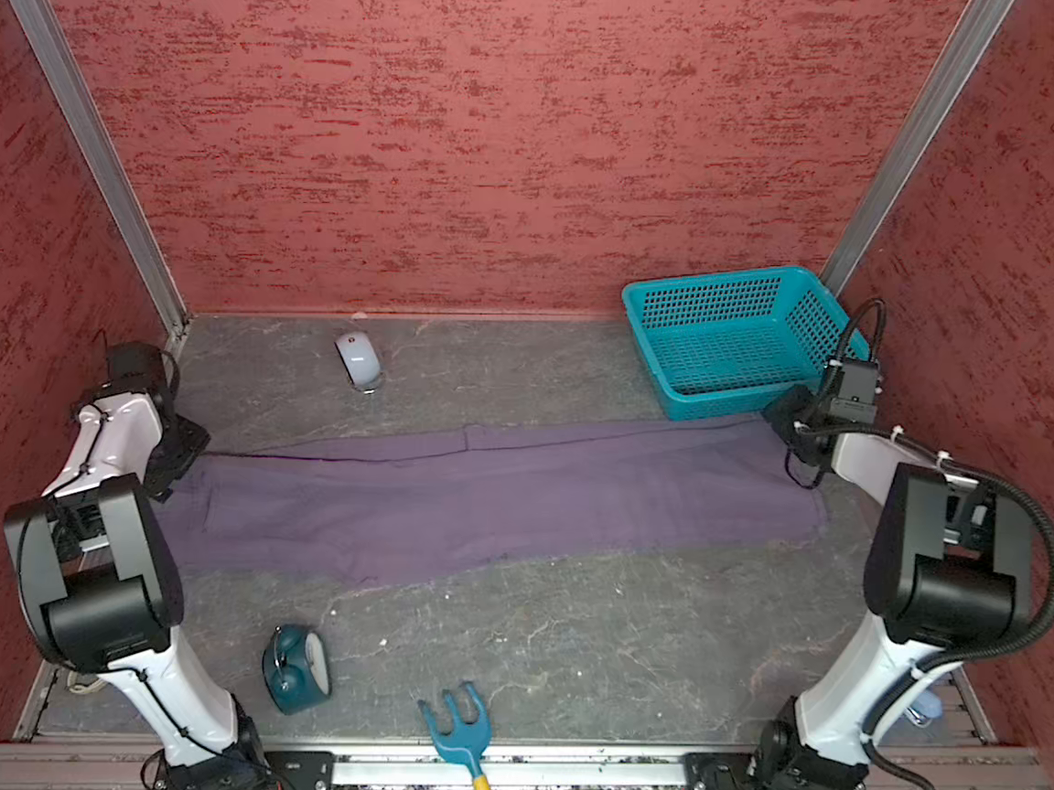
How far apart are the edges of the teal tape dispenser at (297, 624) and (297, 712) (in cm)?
9.9
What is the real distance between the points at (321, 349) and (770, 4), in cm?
84.3
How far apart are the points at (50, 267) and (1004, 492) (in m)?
1.086
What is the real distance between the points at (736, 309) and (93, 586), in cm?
109.0
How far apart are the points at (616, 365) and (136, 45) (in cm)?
87.7
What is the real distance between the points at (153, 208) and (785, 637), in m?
1.143
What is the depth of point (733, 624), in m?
0.883
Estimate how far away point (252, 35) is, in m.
0.872
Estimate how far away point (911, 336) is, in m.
1.000
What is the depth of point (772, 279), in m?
1.183
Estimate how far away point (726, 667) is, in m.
0.850
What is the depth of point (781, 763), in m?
0.680
